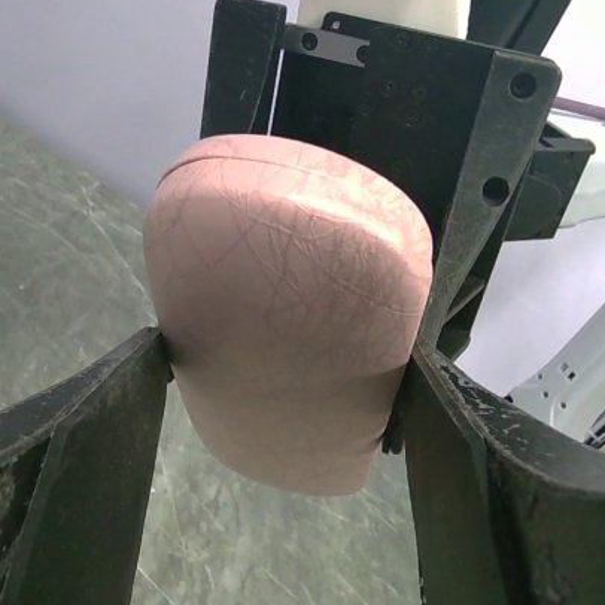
Hey, how wide's the tan-pink oblong case?
A: 8.3 cm B: 4.0 cm C: 11.9 cm D: 5.8 cm
D
please estimate depth for the tan-pink oblong case
A: 23.3 cm B: 50.3 cm C: 5.0 cm D: 10.8 cm
D
